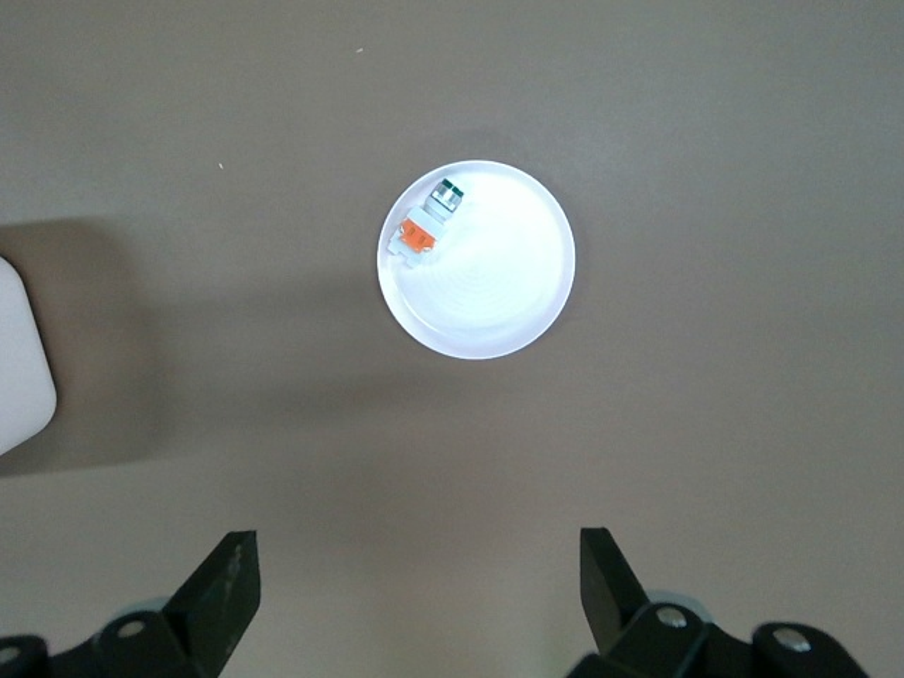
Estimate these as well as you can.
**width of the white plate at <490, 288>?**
Roughly 184 mm.

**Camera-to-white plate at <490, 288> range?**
Roughly 527 mm.

